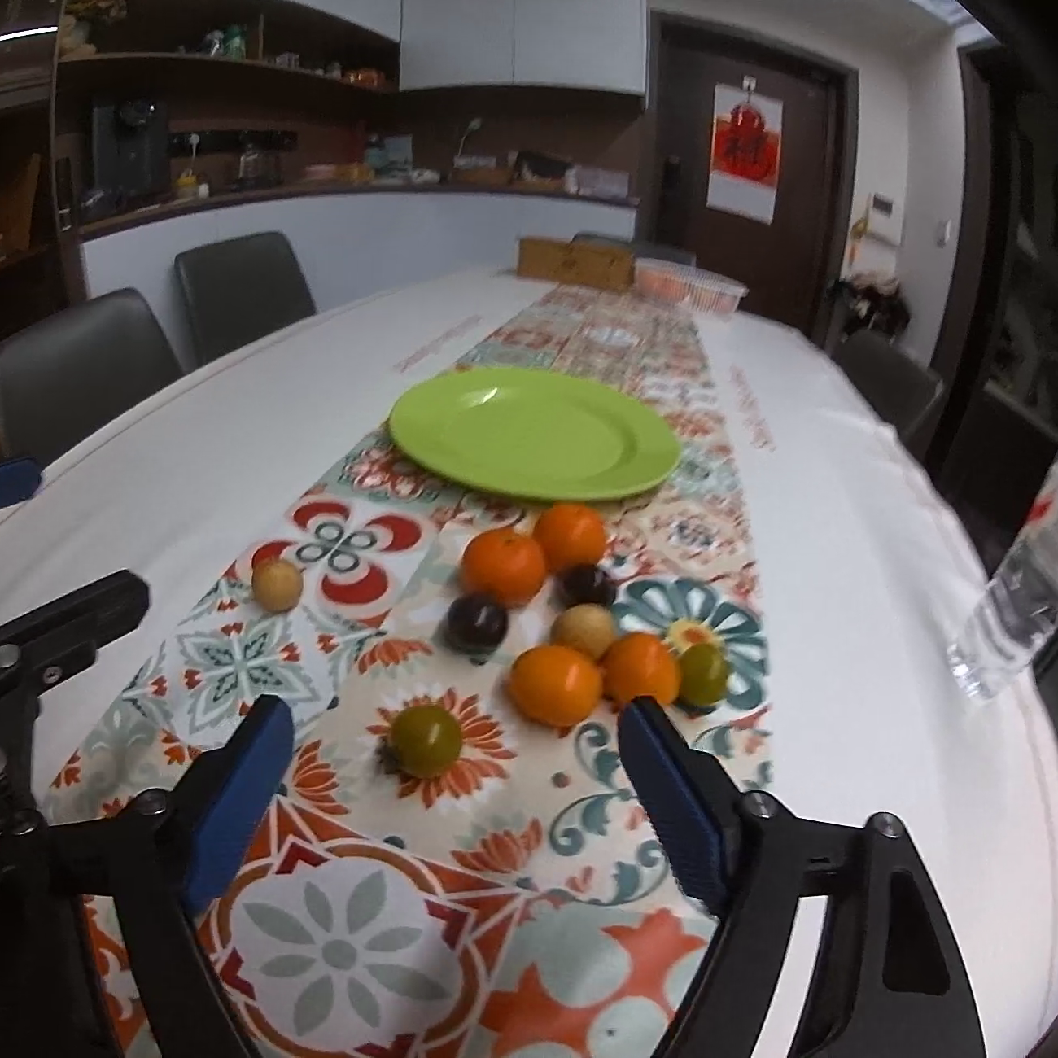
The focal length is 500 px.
Suppose the image were accidentally flipped horizontally. Would the lone tan fruit near <276, 584> then show up to the right or left of the small green fruit near <703, 672>? right
If the image were mirrored left-to-right, which side would the small green fruit near <703, 672> be on relative to the lone tan fruit near <276, 584>, right or left? left
